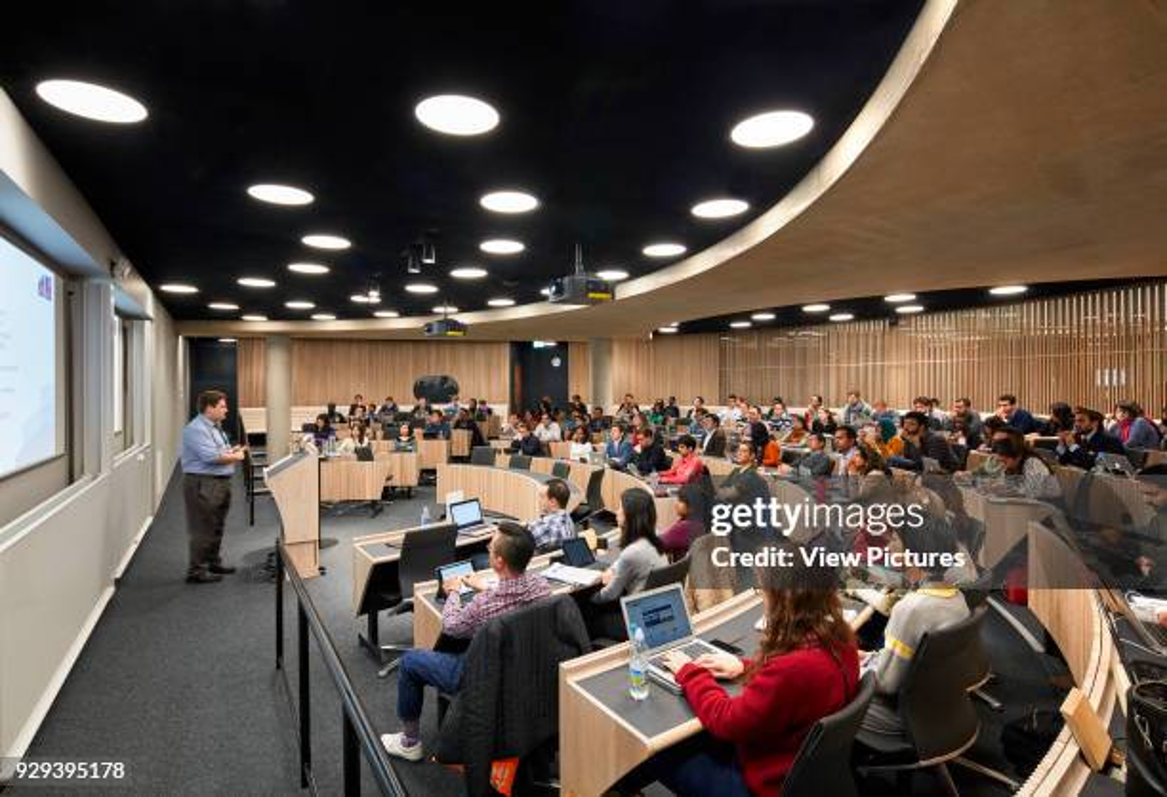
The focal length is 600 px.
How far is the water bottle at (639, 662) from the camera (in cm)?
238.8
